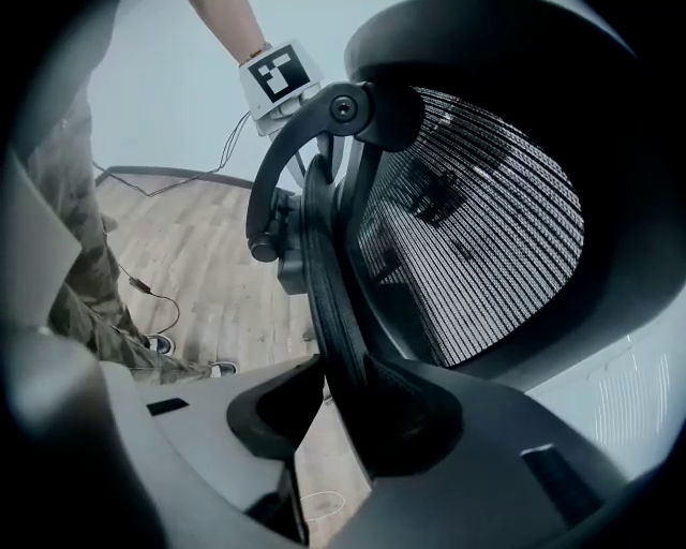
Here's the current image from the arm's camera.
Question: Compare pixel 233,335 with pixel 210,241: which one is closer to the camera? Answer in a sentence.
Answer: Between pixel 233,335 and pixel 210,241, the lens is nearest to pixel 233,335.

Question: Along the viewing direction, how far away is pixel 208,371? Answer in a sentence.
Answer: From where the picture was taken, pixel 208,371 is about 552 millimeters away.

Question: Is pixel 293,311 less than 400 millimeters from the camera? Return a boolean.
Answer: false

Question: From the camera, how far is pixel 224,335? Answer in a sentence.
Answer: The z-distance from the camera to pixel 224,335 is 718 millimeters.

Question: What's the z-distance of pixel 299,326 from the camera? Answer in a sentence.
Answer: From where the picture was taken, pixel 299,326 is about 953 millimeters away.

Question: For this image, is pixel 328,145 less than 330 millimeters away from the camera? Return a boolean.
Answer: true

Question: Distance between pixel 293,311 and pixel 210,241 please
Answer in a sentence.
Answer: The direct distance between pixel 293,311 and pixel 210,241 works out to 790 millimeters.

